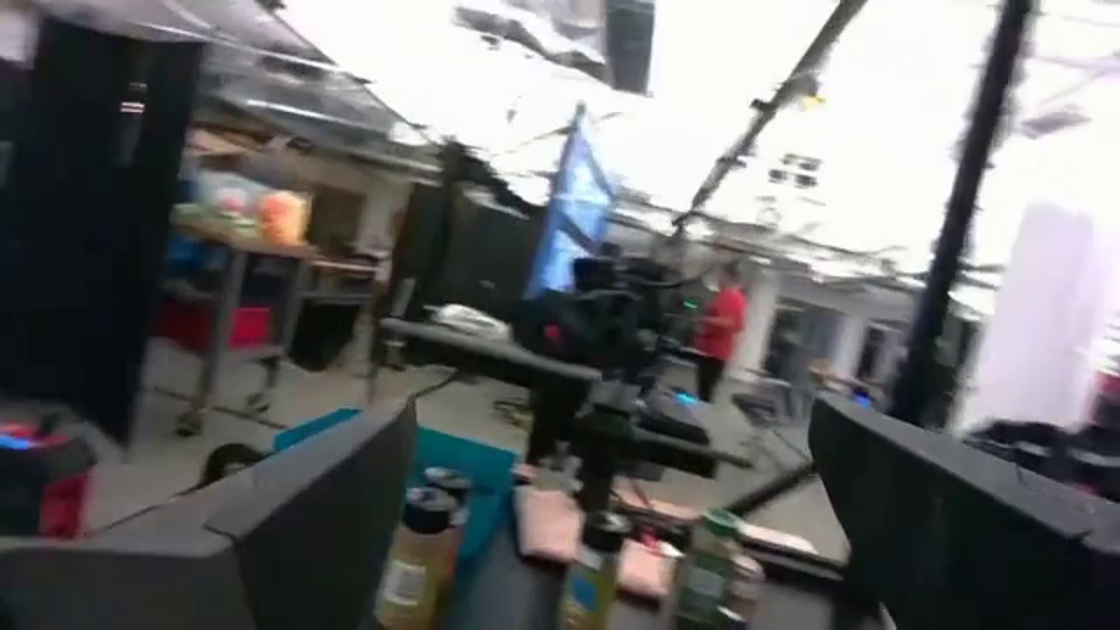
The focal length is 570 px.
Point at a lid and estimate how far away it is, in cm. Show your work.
Location: (429, 504)
Endpoints: (426, 532), (433, 489)
Size in the image = sqrt((433 - 426)**2 + (532 - 489)**2) = 44 px
Physical size ~ 3.6 cm
Depth = focal length * physical size / size in the image = 570 * 3.6 / 44 = 46.6 cm
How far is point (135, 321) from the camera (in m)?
2.343
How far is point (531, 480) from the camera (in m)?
0.825
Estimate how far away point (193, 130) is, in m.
2.317
